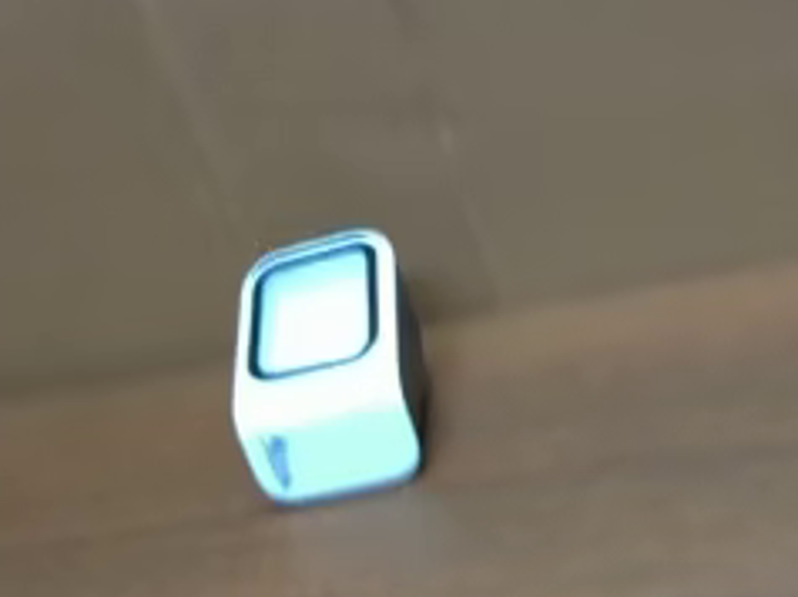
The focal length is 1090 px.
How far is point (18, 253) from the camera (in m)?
0.727
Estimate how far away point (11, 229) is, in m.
0.717
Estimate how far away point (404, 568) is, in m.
0.503
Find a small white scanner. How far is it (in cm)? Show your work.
Pixel: (326, 343)
Opposite edges: (307, 243), (343, 495)
Size in the image = √((343 - 307)² + (495 - 243)²) = 255 px
Actual size ≈ 14.2 cm
Distance from the camera = focal length · actual size / size in the image = 1090 · 14.2 / 255 = 60.7 cm
